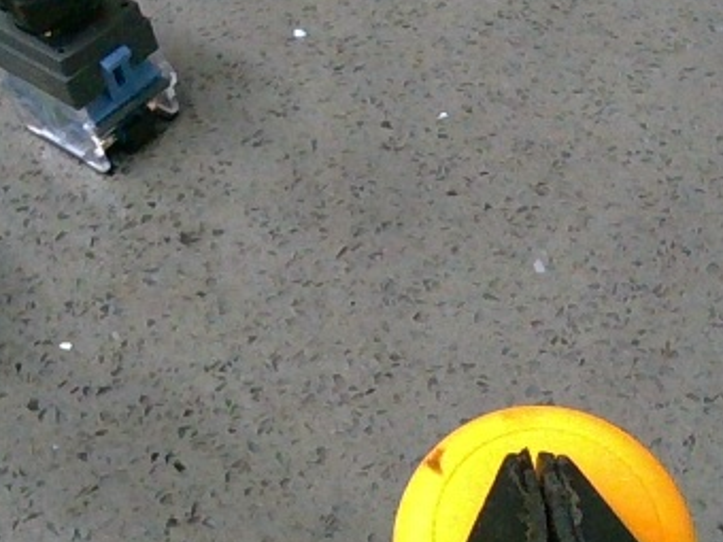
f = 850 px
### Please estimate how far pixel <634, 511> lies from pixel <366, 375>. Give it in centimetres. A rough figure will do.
11

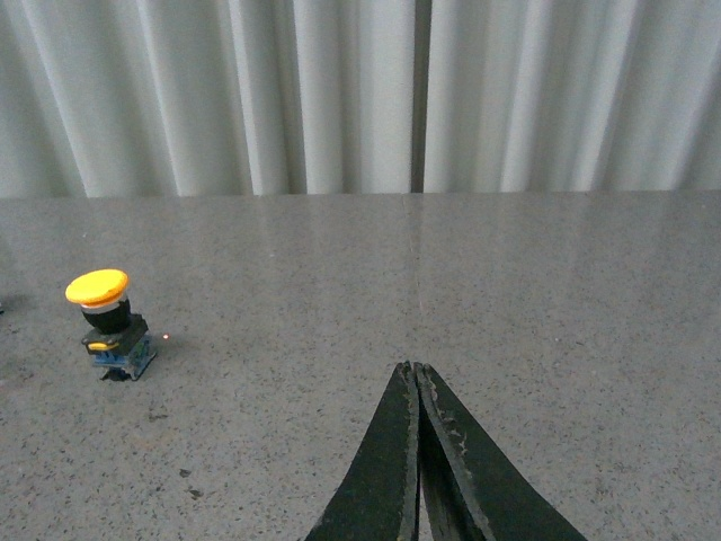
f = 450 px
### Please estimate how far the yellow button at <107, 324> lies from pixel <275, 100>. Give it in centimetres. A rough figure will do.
45

